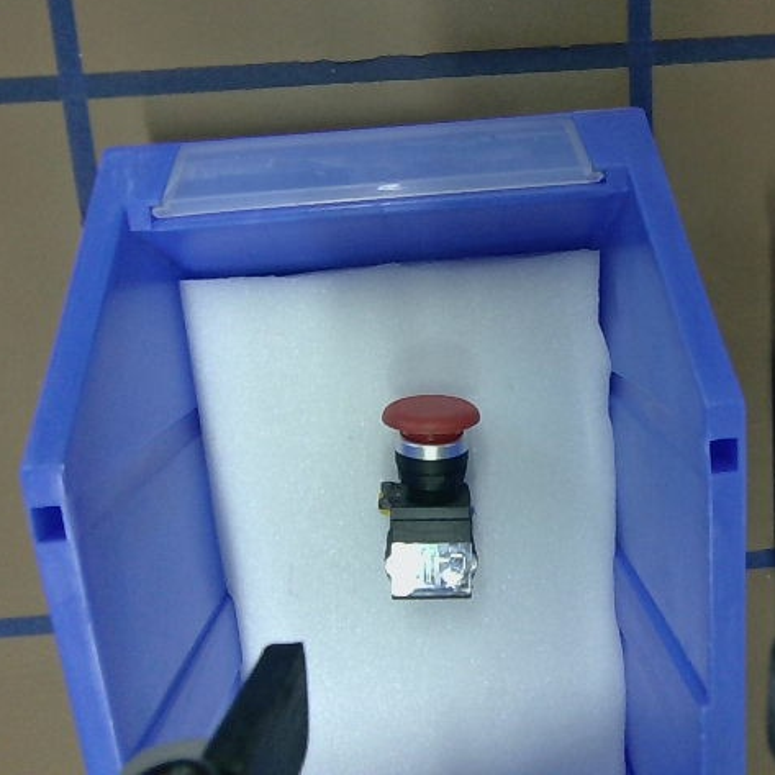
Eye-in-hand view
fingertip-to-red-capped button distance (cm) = 14.0
